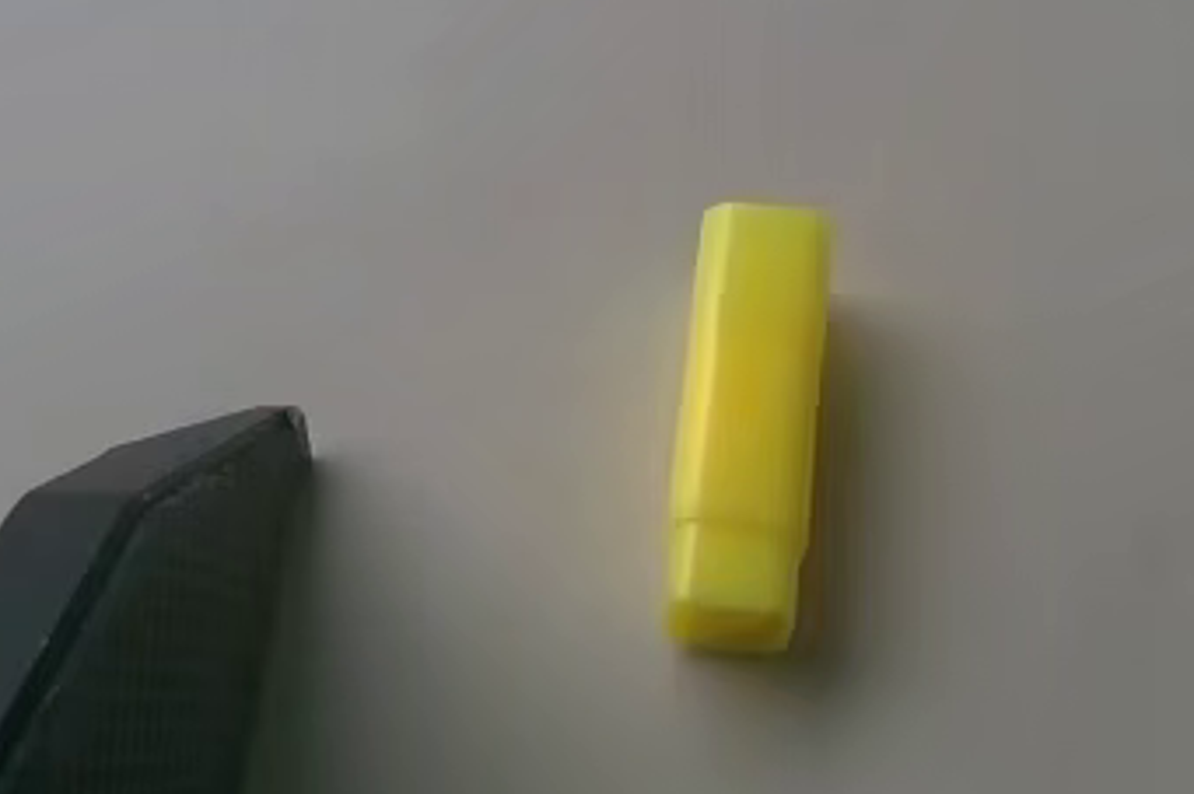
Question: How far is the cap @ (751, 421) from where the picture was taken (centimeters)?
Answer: About 9.4 cm.

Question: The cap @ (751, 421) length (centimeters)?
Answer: Estimated 3.2 cm.

